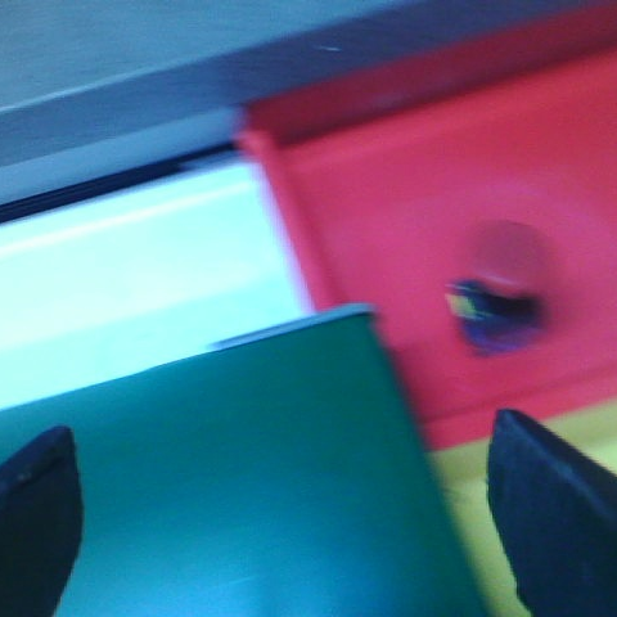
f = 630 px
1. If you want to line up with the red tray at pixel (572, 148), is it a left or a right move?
Right
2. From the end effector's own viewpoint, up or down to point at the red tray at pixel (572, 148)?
Up
